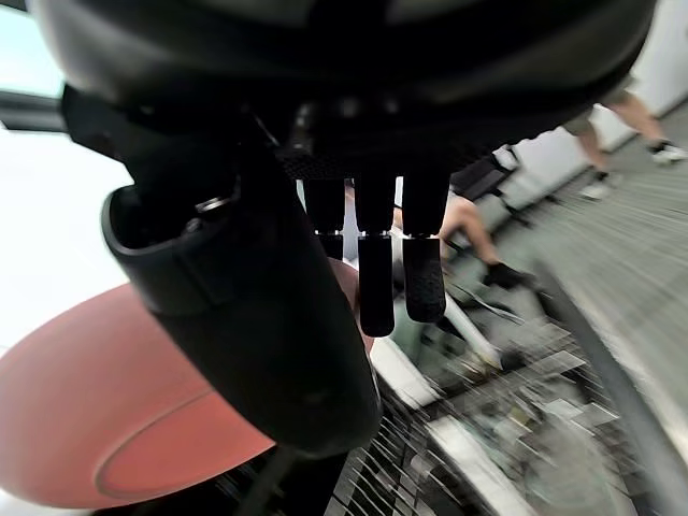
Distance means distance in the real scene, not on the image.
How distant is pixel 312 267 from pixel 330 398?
0.035m

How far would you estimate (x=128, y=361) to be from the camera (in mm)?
97

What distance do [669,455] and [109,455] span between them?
388mm

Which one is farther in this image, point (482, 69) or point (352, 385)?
point (352, 385)

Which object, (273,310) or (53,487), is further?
(53,487)

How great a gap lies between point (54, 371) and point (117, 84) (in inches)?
3.76

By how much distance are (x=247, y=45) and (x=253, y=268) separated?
0.108 feet

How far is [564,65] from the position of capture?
4.6cm

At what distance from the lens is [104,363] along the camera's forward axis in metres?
0.096

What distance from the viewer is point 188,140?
52 mm

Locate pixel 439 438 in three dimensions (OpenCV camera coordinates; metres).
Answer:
(0.172, 0.338, 0.628)

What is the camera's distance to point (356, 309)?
13.9 centimetres

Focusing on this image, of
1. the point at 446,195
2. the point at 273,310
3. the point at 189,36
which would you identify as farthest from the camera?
the point at 446,195

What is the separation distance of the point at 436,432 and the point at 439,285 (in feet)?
1.954

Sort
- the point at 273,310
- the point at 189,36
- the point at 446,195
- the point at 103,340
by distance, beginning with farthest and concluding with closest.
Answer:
the point at 446,195 → the point at 103,340 → the point at 273,310 → the point at 189,36

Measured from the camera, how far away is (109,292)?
0.101 meters

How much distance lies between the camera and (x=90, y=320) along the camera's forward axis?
97 millimetres

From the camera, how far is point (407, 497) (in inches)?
19.79

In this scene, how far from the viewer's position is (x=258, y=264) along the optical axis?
5.8 cm

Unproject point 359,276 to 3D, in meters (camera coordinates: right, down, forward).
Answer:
(0.004, 0.006, 0.137)

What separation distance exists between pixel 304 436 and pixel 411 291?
75mm

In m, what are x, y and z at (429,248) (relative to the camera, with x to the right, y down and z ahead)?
(0.035, -0.006, 0.143)
